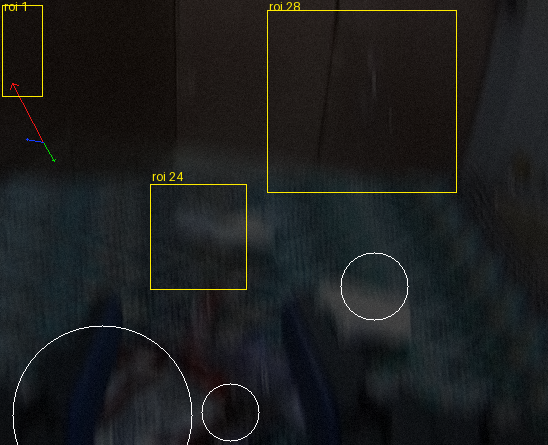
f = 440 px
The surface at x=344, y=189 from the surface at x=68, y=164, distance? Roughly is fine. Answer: approx. 0.50 metres
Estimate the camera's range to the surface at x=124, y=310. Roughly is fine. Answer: approx. 0.32 metres
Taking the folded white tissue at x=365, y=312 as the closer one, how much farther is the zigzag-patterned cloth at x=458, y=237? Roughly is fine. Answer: approx. 0.12 metres
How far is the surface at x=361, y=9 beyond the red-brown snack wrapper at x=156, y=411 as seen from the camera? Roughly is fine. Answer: approx. 0.80 metres
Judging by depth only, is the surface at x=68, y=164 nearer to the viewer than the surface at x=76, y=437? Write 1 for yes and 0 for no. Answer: 0
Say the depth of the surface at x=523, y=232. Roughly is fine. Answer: approx. 0.92 metres
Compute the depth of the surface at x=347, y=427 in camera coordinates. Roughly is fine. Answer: approx. 0.08 metres
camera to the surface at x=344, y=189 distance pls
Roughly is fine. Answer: approx. 0.48 metres
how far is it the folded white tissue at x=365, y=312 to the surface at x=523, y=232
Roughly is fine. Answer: approx. 0.80 metres
